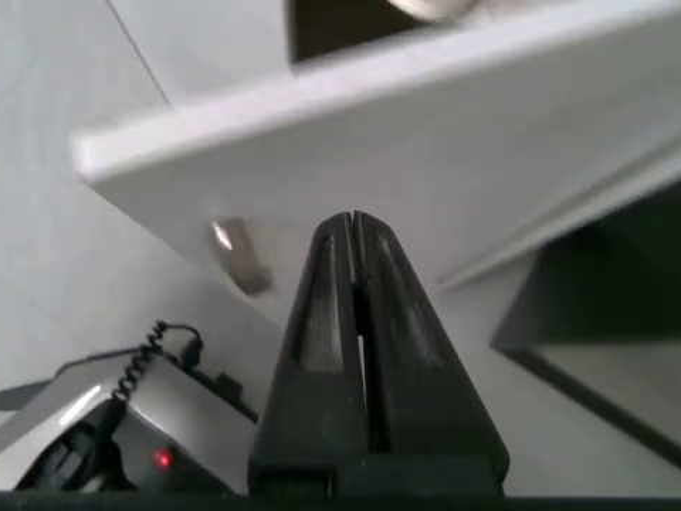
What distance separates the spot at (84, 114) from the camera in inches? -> 40.8
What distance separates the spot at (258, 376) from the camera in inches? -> 38.1
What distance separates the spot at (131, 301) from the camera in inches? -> 38.6
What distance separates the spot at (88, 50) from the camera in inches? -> 41.6
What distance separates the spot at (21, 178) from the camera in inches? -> 39.9
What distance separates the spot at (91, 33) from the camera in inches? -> 41.8
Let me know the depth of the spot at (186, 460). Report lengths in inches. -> 27.9
